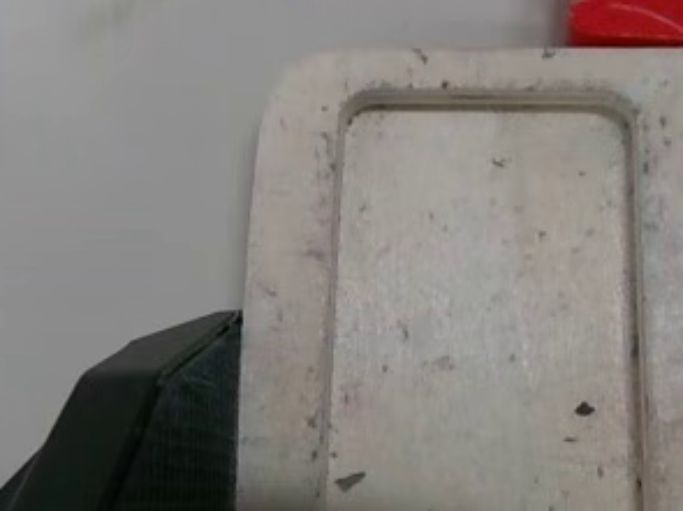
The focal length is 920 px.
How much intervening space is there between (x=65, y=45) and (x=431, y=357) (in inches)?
2.57

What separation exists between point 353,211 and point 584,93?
29mm

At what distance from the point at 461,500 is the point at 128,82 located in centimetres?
6.7

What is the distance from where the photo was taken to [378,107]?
0.11 m

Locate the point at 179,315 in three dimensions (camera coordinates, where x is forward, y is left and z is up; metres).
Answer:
(0.106, 0.018, -0.007)

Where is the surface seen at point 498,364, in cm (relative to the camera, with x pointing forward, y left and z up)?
(9.5, -1.7, -1.1)

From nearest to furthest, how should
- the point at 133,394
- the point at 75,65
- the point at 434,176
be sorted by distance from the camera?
the point at 133,394 < the point at 434,176 < the point at 75,65

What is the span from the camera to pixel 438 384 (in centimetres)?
9.5

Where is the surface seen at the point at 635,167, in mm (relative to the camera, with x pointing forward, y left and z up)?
(97, -32, 10)

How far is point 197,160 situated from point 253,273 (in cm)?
1.9

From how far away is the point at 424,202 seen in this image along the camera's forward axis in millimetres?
101

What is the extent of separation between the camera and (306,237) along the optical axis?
101 mm

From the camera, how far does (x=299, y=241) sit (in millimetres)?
101

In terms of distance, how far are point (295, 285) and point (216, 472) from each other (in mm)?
22

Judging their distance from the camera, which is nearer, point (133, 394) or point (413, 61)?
point (133, 394)

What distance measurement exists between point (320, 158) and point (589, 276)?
0.03 m

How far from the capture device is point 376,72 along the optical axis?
4.17 inches

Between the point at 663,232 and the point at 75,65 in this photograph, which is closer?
the point at 663,232

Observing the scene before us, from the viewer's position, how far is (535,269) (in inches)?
3.82

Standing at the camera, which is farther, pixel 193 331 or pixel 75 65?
pixel 75 65

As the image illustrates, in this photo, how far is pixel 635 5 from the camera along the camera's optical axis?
10.1cm

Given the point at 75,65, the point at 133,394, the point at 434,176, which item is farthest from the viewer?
the point at 75,65

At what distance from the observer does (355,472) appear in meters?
0.09
